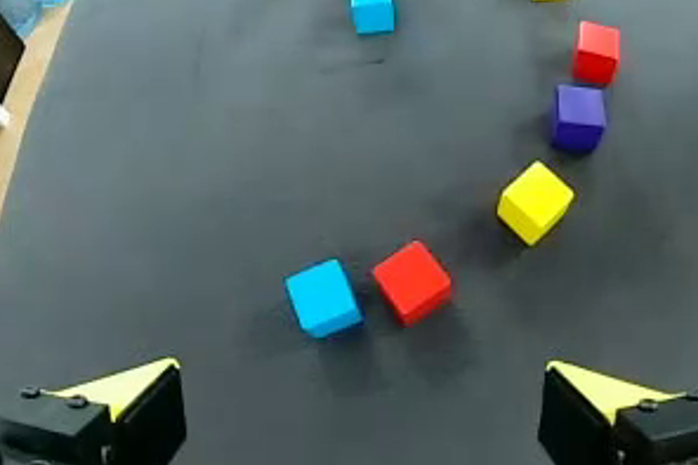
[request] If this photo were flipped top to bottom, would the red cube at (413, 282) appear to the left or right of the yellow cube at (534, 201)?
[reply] left
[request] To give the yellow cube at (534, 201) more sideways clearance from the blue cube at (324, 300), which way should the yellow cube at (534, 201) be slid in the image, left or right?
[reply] right
